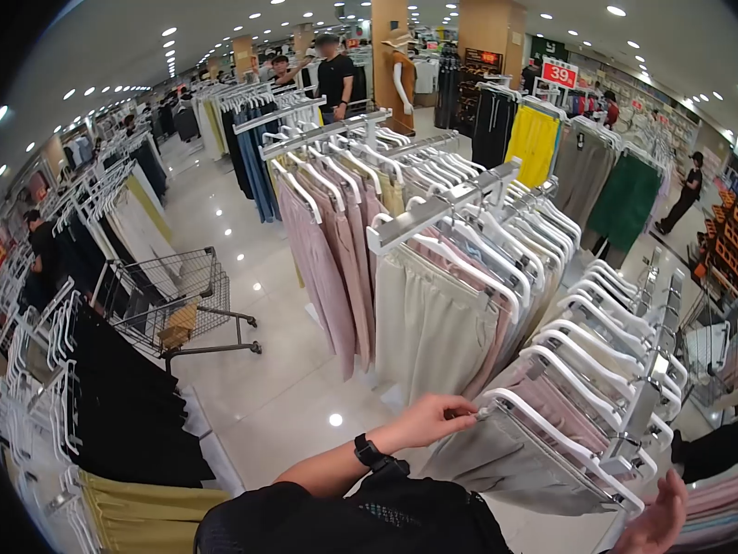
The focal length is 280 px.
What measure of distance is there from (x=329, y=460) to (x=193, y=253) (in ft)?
4.906

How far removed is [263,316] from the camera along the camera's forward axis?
1.946 metres

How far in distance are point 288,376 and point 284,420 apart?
29.8cm

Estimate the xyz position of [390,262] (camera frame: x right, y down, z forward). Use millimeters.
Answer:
(48, -31, 627)

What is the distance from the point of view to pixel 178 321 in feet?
4.013

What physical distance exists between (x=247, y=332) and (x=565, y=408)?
1.899 metres

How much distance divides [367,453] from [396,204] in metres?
0.640

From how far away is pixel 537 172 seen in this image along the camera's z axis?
1646 mm

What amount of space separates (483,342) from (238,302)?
6.387ft

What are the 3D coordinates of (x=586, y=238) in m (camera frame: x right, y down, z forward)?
(1.615, -0.306, 1.654)

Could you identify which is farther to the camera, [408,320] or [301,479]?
[408,320]

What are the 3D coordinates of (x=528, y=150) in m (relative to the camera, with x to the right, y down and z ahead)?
(1.073, -0.884, 1.578)

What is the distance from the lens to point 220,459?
4.014 ft

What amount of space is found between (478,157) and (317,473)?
7.661ft

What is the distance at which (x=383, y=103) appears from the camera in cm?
259.7

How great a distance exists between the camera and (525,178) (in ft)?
5.647

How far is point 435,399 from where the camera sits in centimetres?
40.9

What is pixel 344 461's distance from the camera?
0.370m

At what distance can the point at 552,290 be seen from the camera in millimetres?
785
